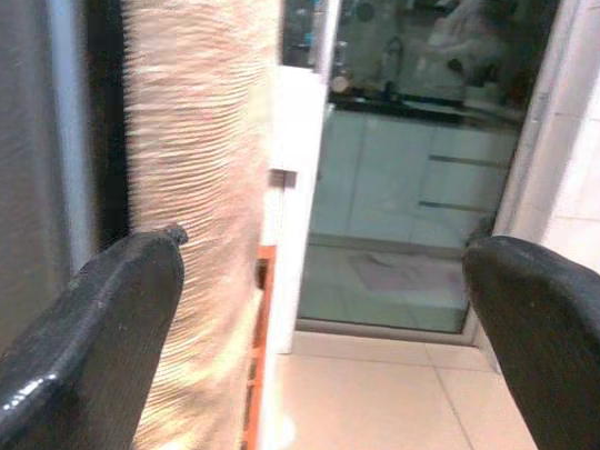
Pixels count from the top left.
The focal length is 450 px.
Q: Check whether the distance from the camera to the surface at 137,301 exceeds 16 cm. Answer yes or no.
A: no
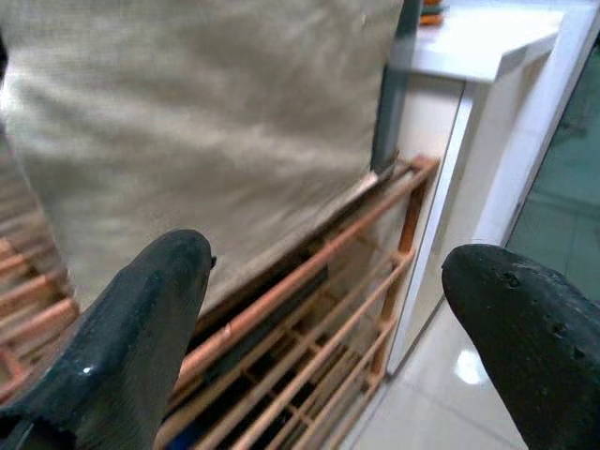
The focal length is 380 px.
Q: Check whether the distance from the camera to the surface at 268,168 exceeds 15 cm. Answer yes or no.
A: yes
